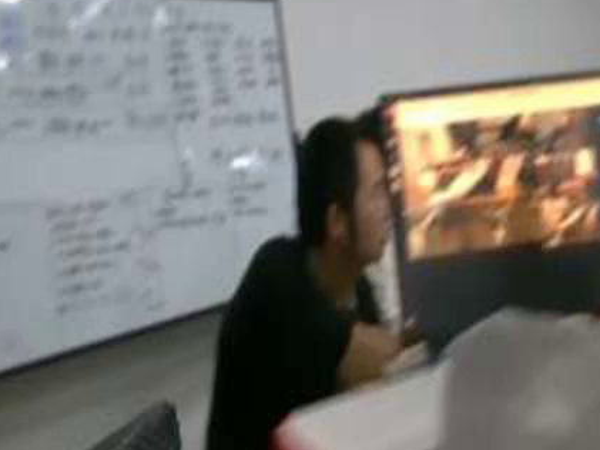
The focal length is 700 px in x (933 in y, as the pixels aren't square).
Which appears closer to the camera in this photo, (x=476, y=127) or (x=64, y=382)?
(x=476, y=127)

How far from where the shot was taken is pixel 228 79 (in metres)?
2.732

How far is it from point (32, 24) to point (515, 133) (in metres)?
1.614

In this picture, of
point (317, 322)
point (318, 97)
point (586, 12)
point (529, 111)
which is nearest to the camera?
point (529, 111)

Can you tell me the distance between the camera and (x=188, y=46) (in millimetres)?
2645

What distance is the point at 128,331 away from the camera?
248.1 cm

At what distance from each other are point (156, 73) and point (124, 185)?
32.0 cm

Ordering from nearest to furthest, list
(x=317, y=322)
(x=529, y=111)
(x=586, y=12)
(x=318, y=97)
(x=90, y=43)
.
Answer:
(x=529, y=111) → (x=317, y=322) → (x=90, y=43) → (x=318, y=97) → (x=586, y=12)

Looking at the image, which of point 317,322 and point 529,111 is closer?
point 529,111

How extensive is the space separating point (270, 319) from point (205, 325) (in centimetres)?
124.4

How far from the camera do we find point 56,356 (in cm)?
233.5

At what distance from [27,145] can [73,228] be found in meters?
0.227

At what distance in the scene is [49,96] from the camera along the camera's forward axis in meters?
2.353

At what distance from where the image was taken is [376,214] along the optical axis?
1557 millimetres

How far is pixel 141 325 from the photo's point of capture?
2.508m

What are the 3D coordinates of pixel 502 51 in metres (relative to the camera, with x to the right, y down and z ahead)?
(1.098, -0.700, 3.731)

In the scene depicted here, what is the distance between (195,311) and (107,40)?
75.1 centimetres

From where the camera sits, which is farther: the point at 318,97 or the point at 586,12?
the point at 586,12

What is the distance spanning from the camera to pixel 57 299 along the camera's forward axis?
2336 millimetres

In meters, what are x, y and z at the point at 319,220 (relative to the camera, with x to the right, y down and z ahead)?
(0.051, -0.006, 1.625)

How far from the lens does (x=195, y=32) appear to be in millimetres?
2665

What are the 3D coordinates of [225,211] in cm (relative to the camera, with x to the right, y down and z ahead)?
(-26.8, -3.1, 271.4)

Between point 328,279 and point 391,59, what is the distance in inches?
70.59
